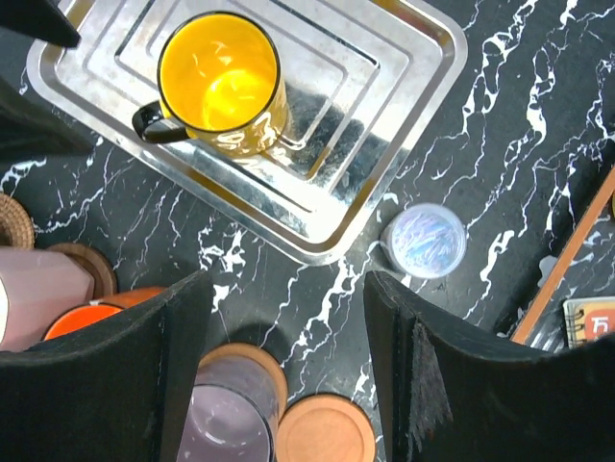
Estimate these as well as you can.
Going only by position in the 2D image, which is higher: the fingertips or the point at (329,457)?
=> the fingertips
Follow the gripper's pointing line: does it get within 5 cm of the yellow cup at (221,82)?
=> no
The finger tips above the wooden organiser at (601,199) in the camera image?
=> no
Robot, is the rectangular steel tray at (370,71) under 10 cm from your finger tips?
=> no
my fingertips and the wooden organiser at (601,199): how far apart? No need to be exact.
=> 30 cm
